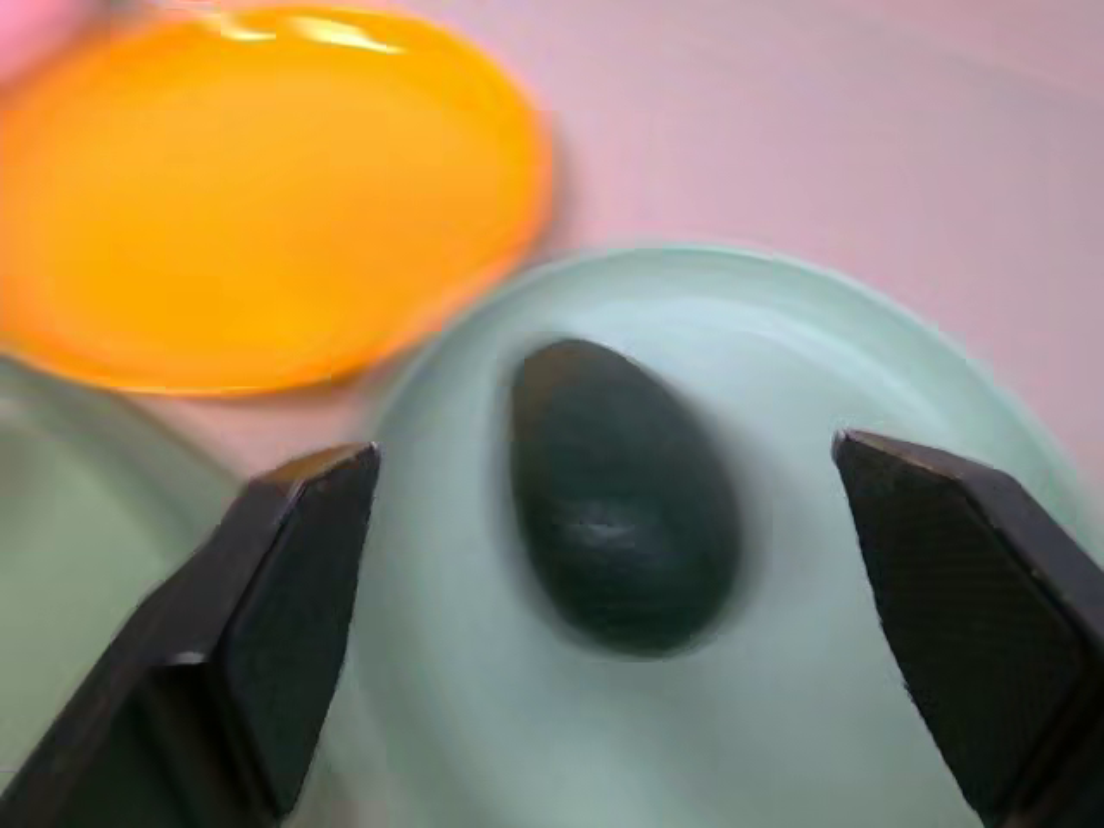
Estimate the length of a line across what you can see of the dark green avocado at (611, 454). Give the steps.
Actual size ≈ 7.8 cm
Edge pixels: (582, 342), (664, 654)
Apparent size = √((664 − 582)² + (654 − 342)²) = 323 px
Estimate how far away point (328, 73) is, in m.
0.281
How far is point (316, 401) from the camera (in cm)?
20.0
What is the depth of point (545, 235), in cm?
24.1
